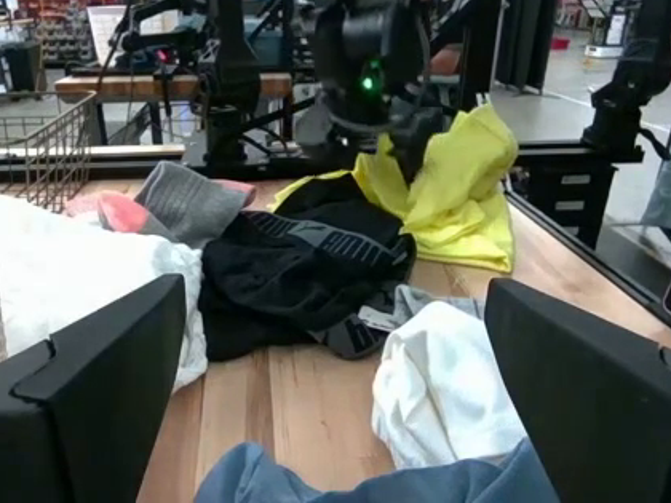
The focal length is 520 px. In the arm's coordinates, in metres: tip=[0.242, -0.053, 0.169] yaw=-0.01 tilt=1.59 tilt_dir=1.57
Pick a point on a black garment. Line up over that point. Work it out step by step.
Black garment: at (301, 262)
Going straight down, the gripper lands: below the image
Error right in the image ~ -0.004 m
Error up in the image ~ 0.294 m
Image right, in the arm's axes = (cos(yaw), sin(yaw)) = (cos(-0.01), sin(-0.01)) = (1.000, -0.010)
Image up, in the arm's axes = (-sin(yaw), cos(yaw)) = (0.010, 1.000)
Move = error right * image right + error up * image up = -0.004 * (1.000, -0.010) + 0.294 * (0.010, 1.000) = (-0.001, 0.294) m
New position = tip + move = (0.242, -0.053) + (-0.001, 0.294) = (0.241, 0.241) m
Length of the move = sqrt((-0.001)**2 + 0.294**2) = 0.294 m
Lined up before moving (within 0.02 m)? 0.294 >= 0.02, so no
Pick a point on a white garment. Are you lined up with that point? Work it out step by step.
White garment: at (443, 417)
Going straight down, the gripper lands: below the image
Error right in the image ~ 0.069 m
Error up in the image ~ 0.124 m
Image right, in the arm's axes = (cos(yaw), sin(yaw)) = (cos(-0.01), sin(-0.01)) = (1.000, -0.010)
Image up, in the arm's axes = (-sin(yaw), cos(yaw)) = (0.010, 1.000)
Move = error right * image right + error up * image up = 0.069 * (1.000, -0.010) + 0.124 * (0.010, 1.000) = (0.070, 0.123) m
New position = tip + move = (0.242, -0.053) + (0.070, 0.123) = (0.312, 0.070) m
Length of the move = sqrt(0.070**2 + 0.123**2) = 0.142 m
Lined up (within 0.02 m)? 0.142 >= 0.02, so no
